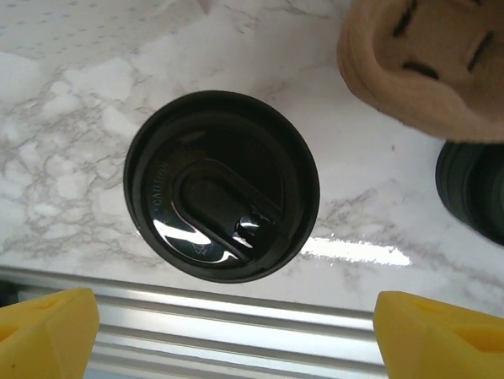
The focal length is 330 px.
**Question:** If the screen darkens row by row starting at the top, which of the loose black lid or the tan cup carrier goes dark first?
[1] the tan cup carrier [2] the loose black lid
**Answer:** 1

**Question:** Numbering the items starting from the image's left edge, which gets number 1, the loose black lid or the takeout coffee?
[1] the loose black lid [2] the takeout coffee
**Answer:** 2

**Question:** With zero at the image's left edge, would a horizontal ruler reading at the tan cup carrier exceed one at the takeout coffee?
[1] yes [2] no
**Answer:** 1

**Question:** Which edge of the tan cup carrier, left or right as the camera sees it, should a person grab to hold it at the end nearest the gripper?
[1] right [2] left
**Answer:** 2

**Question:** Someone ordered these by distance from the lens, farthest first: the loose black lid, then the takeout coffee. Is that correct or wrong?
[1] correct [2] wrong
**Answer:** 1

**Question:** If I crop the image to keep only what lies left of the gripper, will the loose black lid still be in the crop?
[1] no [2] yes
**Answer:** 1

